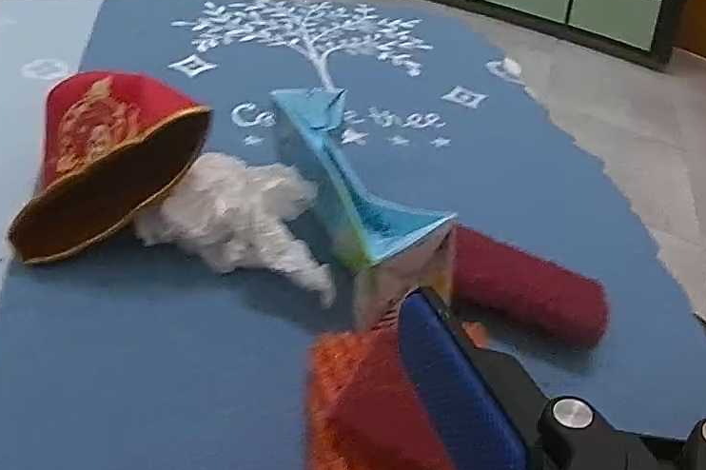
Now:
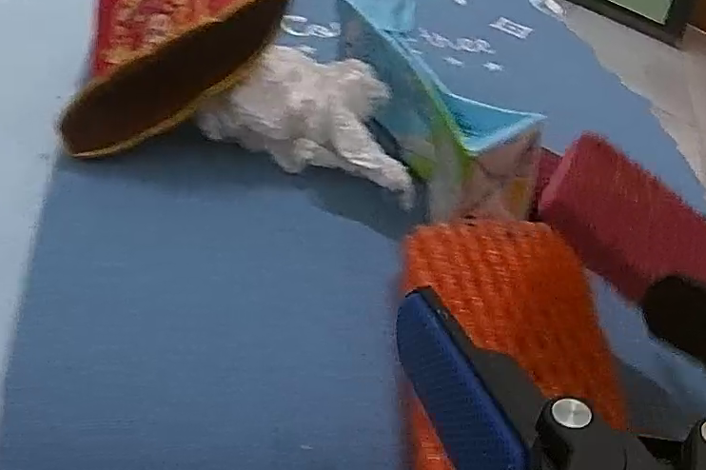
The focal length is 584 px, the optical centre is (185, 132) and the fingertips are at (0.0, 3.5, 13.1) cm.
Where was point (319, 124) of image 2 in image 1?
[243, 229]
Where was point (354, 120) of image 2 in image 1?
[276, 224]
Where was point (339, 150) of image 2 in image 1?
[261, 254]
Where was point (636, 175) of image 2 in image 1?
[543, 269]
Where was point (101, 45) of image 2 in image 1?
[49, 154]
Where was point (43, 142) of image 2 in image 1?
out of view
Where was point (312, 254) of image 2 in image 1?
[235, 353]
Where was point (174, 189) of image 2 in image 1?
[114, 293]
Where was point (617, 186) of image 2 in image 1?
[527, 279]
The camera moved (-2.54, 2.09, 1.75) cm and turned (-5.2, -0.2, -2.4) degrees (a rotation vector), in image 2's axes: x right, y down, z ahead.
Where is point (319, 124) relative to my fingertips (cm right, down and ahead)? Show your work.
In image 1: (243, 229)
Lens distortion: small
With the camera's turn undone = (243, 229) rotated by (5.2, 0.2, 2.4) degrees = (241, 178)
Shift in x = 241 − 319 = -78 px
Pixels from centre = 241 − 185 = 56 px
Depth = (focal length × move right − pixels from centre × move ahead) ÷ shift = (584 × (-2.54) − 56 × 1.75) ÷ (-78) = (-1483.36 − 98) ÷ (-78) = -1581.36 ÷ (-78) = 20.3 cm
Right of the camera = (x − centre x) × depth ÷ focal length = (319 − 185) × 20.3 ÷ 584 = 4.7 cm
Down from the camera = (y − centre y) × depth ÷ focal length = (124 − 132) × 20.3 ÷ 584 = -0.3 cm
Offset = (right, down, depth) − fingertips = (4.7, -0.3, 20.3) − (0.0, 3.5, 13.1) = (4.7, -3.8, 7.2) cm
Would the fingertips close on that exact spot? no
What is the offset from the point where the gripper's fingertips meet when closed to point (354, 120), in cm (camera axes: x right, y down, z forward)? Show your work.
In image 1: (276, 224)
Lens distortion: small
With the camera's turn undone = (276, 224) rotated by (5.2, 0.2, 2.4) degrees = (274, 174)
Shift in x = 274 − 354 = -80 px
Pixels from centre = 274 − 185 = 89 px
Depth = (focal length × move right − pixels from centre × move ahead) ÷ shift = (584 × (-2.54) − 89 × 1.75) ÷ (-80) = (-1483.36 − 155.75) ÷ (-80) = -1639.11 ÷ (-80) = 20.5 cm
Right of the camera ≈ 6.1 cm
Down from the camera ≈ -0.4 cm
Offset = (right, down, depth) − fingertips = (6.1, -0.4, 20.5) − (0.0, 3.5, 13.1) = (6.1, -3.9, 7.4) cm
Would the fingertips close on that exact spot? no
